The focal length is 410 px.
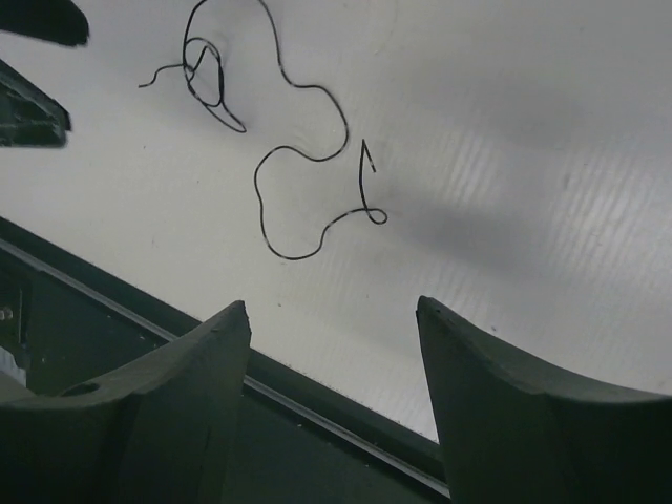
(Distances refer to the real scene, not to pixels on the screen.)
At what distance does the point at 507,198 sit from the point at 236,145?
0.166 meters

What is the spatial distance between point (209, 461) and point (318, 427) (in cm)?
19.1

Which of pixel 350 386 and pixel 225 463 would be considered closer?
pixel 225 463

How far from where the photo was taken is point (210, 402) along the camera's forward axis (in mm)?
101

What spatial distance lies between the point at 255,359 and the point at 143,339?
0.354 ft

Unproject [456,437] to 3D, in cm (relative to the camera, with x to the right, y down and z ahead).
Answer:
(3.1, 4.6, 10.5)

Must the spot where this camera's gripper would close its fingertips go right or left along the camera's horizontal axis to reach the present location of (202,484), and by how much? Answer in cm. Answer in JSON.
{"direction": "left", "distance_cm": 3.0}

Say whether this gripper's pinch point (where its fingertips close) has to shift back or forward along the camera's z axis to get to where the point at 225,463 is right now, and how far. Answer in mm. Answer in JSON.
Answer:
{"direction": "back", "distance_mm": 35}

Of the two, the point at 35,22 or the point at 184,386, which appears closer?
the point at 184,386

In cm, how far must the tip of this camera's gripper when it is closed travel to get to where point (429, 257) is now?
9.5

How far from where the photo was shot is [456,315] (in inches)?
4.87

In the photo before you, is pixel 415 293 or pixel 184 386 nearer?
pixel 184 386

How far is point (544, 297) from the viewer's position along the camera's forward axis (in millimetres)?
207

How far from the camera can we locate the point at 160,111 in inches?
11.11

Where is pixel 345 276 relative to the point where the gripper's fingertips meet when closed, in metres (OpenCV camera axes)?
(0.007, -0.006, 0.100)

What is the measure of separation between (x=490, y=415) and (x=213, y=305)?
0.810 feet

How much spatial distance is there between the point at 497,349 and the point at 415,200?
13.9 cm

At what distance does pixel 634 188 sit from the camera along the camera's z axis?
0.183 metres

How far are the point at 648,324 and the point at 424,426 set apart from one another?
0.130m

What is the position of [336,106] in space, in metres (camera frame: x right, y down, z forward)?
(0.000, -0.085, 0.231)

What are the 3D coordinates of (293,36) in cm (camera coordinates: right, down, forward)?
(-2.5, -12.7, 23.4)

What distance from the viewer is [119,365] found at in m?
0.347

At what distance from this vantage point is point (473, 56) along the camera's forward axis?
7.83 inches

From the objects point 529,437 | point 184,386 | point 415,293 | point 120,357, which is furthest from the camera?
point 120,357

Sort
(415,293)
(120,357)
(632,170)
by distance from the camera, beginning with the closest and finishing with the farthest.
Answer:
(632,170) < (415,293) < (120,357)

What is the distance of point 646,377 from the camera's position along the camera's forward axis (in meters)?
0.195

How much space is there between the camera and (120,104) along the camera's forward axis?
0.296 m
